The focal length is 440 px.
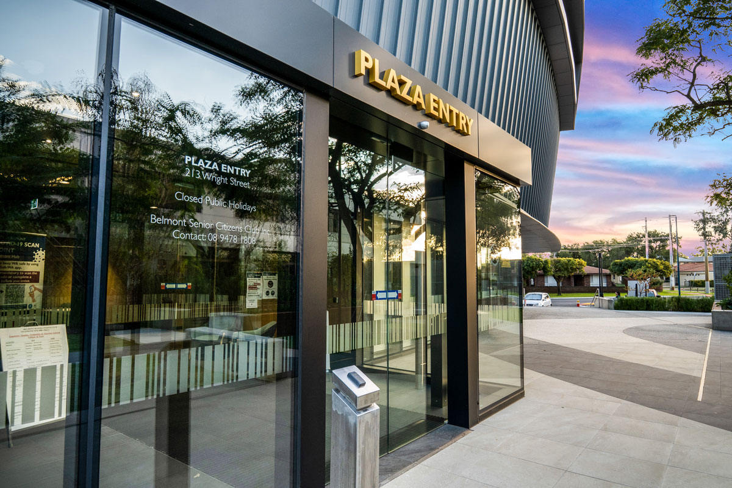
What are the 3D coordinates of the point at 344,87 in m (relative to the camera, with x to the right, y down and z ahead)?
(-0.20, -1.46, 4.09)

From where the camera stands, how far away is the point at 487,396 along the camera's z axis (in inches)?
269

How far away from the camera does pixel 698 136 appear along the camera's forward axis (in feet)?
32.8

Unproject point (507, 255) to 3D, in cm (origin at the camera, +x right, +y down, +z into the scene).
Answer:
(255, 22, 791)

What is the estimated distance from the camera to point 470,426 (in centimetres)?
620

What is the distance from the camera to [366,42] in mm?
4379

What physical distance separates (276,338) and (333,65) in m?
2.48

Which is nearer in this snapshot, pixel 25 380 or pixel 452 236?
pixel 25 380

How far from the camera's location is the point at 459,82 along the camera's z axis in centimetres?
790

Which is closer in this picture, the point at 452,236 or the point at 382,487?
the point at 382,487

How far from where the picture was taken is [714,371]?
33.0ft

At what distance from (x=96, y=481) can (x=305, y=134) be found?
2909 millimetres

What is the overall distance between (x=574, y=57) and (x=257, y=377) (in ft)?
92.2

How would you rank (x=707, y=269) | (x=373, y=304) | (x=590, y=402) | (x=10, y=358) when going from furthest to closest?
1. (x=707, y=269)
2. (x=590, y=402)
3. (x=373, y=304)
4. (x=10, y=358)

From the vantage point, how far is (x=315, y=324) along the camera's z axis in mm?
3830

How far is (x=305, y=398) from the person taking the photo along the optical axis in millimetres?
3719

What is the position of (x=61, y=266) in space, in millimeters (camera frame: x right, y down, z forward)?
(-1708, 125, 2453)

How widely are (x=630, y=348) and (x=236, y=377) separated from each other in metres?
13.8

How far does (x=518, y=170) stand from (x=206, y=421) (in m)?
6.90

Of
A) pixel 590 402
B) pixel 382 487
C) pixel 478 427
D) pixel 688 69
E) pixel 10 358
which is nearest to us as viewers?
pixel 10 358

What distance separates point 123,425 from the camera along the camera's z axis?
271cm

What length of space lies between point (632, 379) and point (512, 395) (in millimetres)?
3675
